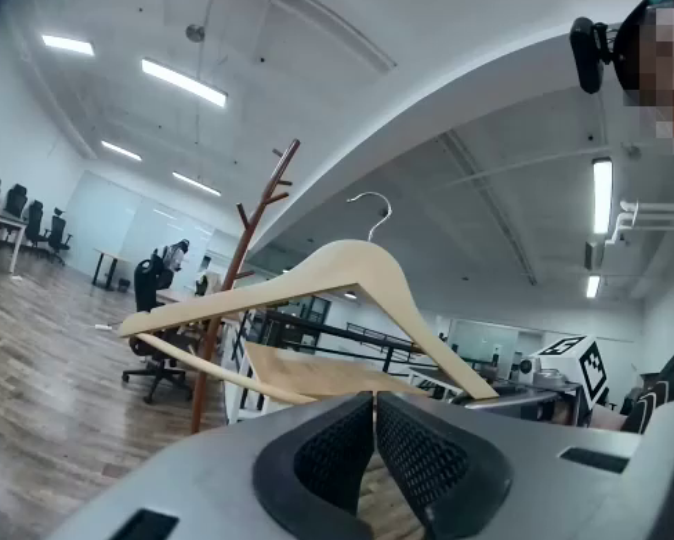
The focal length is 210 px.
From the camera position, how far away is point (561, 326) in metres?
3.495

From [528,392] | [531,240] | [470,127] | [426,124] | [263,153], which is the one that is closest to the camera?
[528,392]

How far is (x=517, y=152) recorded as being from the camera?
171.5 cm

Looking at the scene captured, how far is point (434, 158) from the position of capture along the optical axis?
2359 mm

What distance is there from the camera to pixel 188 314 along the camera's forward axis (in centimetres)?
17.5

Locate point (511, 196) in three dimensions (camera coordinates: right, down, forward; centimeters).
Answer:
(245.7, -113.2, 232.9)

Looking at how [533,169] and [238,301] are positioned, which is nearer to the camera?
[238,301]

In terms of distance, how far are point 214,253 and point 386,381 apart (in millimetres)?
5524

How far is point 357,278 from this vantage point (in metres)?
0.186

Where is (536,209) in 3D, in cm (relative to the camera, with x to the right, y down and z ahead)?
(294.2, -101.2, 226.9)

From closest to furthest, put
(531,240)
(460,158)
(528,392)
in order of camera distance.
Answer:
(528,392), (460,158), (531,240)

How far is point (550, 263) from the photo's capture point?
3.120 meters

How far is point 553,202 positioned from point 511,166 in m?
1.312

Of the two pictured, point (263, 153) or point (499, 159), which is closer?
point (499, 159)

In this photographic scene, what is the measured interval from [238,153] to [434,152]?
3998 mm

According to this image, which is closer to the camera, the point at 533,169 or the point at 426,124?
the point at 426,124

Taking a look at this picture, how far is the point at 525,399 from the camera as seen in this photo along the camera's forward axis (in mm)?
121

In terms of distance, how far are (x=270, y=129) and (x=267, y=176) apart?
62.34 inches

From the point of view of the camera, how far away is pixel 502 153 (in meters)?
1.842

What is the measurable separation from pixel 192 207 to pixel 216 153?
1.766 m

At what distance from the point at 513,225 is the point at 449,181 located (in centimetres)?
151.3

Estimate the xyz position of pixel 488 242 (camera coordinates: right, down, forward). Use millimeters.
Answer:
(2913, -602, 3431)

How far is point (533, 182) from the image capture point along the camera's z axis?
194.2cm
